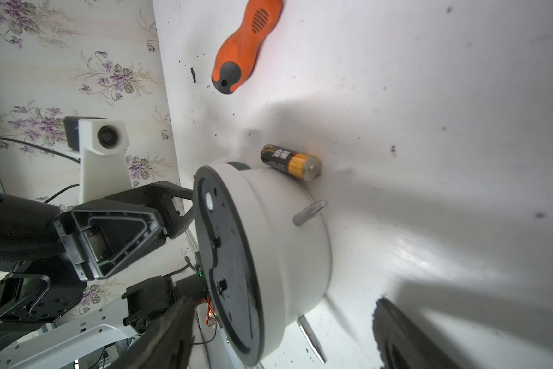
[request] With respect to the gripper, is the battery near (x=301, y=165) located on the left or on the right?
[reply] right
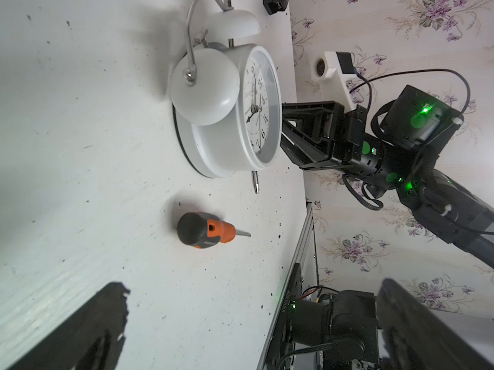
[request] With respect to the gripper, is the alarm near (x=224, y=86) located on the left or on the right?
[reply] left
